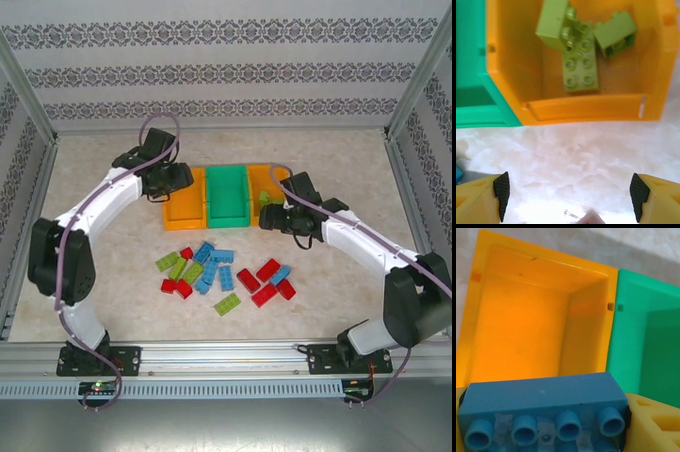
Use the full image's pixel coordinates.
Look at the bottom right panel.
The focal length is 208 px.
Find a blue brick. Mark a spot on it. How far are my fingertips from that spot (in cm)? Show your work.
Where the fingertips would meet: pixel (545, 403), depth ≈ 9.4 cm
Blue brick: pixel (542, 396), depth ≈ 7.8 cm
Ahead = object depth − fingertip depth = 7.8 − 9.4 = -1.6 cm
Right of the fingertips ≈ -0.1 cm
Down from the fingertips ≈ -0.8 cm
Distance = √(ahead² + right² + down²) = √((-1.6)² + (-0.1)² + (-0.8)²) = 1.8 cm
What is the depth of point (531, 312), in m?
0.234
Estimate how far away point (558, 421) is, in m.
0.073
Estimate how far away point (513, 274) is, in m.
0.209
